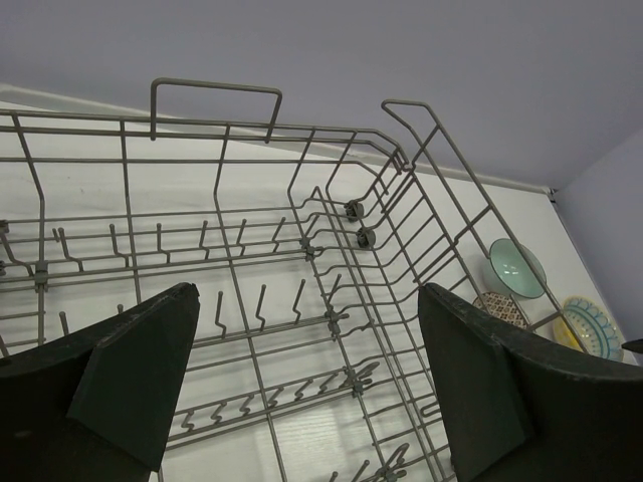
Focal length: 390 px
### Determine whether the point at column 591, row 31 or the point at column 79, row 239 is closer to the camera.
the point at column 79, row 239

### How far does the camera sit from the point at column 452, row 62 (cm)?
60.6 centimetres

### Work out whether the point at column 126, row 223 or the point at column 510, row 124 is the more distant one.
the point at column 510, row 124

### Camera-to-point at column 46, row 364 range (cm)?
7.3 centimetres

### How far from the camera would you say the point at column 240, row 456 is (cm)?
38.7 centimetres

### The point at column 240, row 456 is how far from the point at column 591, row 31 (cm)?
75.3 centimetres

